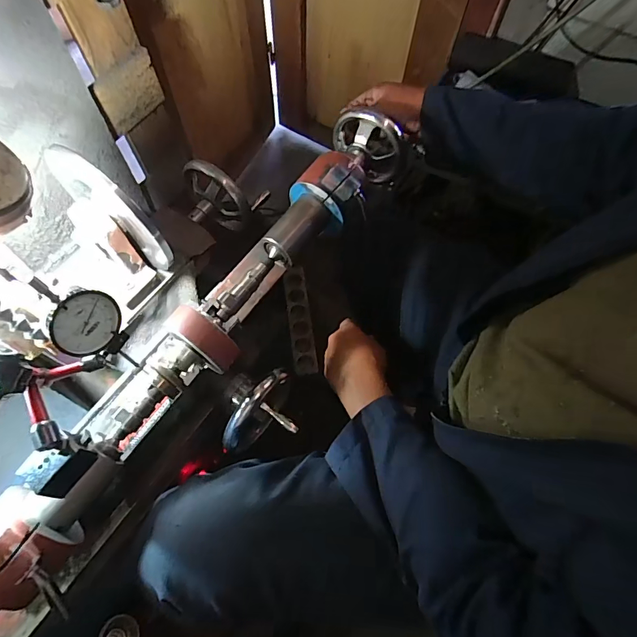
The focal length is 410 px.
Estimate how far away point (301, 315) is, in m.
0.990
